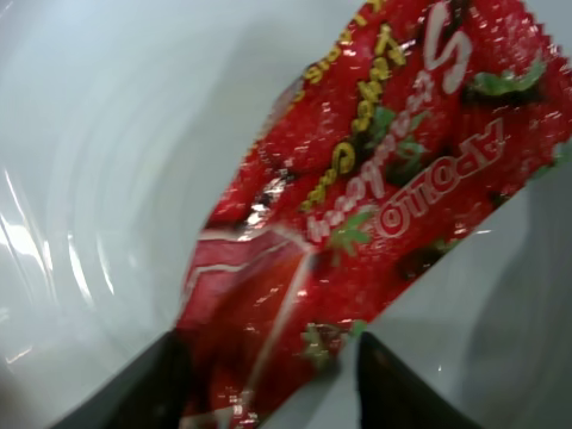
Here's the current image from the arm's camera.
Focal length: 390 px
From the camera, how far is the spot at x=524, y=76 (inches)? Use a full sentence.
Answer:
The camera's distance to the spot at x=524, y=76 comes out to 4 inches.
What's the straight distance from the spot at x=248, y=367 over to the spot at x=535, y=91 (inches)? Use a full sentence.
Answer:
The estimated distance from the spot at x=535, y=91 to the spot at x=248, y=367 is 4 inches.
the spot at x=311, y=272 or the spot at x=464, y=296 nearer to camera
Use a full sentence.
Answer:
In the depth comparison of the spot at x=311, y=272 and the spot at x=464, y=296, the closer one is the spot at x=311, y=272.
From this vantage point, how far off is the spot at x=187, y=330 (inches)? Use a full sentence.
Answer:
The depth of the spot at x=187, y=330 is 4 inches.
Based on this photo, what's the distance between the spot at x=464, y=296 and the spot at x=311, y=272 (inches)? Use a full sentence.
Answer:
The 3D distance between the spot at x=464, y=296 and the spot at x=311, y=272 comes to 2 inches.
